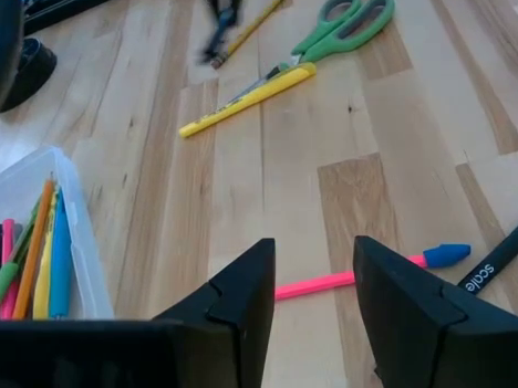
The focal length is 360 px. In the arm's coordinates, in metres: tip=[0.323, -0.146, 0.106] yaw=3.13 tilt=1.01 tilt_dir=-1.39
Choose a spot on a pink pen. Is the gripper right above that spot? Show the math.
Pink pen: at (342, 280)
Going straight down, the gripper lands at: (362, 343)
Gap right in the picture ≈ -0.006 m
Gap up in the picture ≈ 0.036 m
Picture right, in the arm's axes = (cos(yaw), sin(yaw)) = (cos(3.13), sin(3.13)) = (-1.000, 0.012)
Picture up, in the arm's axes = (-sin(yaw), cos(yaw)) = (-0.012, -1.000)
Move = gap right × picture right + gap up × picture up = -0.006 × (-1.000, 0.012) + 0.036 × (-0.012, -1.000) = (0.006, -0.036) m
Target = tip + move = (0.323, -0.146) + (0.006, -0.036) = (0.329, -0.182) m
Length of the move = √(0.006² + (-0.036)²) = 0.036 m
Lined up (within 0.02 m)? 0.036 ≥ 0.02, so no
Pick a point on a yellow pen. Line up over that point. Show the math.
Yellow pen: at (242, 98)
Going straight down, the gripper lands at: (362, 343)
Gap right in the picture ≈ -0.078 m
Gap up in the picture ≈ 0.214 m
Picture right, in the arm's axes = (cos(yaw), sin(yaw)) = (cos(3.13), sin(3.13)) = (-1.000, 0.012)
Picture up, in the arm's axes = (-sin(yaw), cos(yaw)) = (-0.012, -1.000)
Move = gap right × picture right + gap up × picture up = -0.078 × (-1.000, 0.012) + 0.214 × (-0.012, -1.000) = (0.075, -0.215) m
Target = tip + move = (0.323, -0.146) + (0.075, -0.215) = (0.398, -0.361) m
Length of the move = √(0.075² + (-0.215)²) = 0.228 m
Already lined up (within 0.02 m)? 0.228 ≥ 0.02, so no
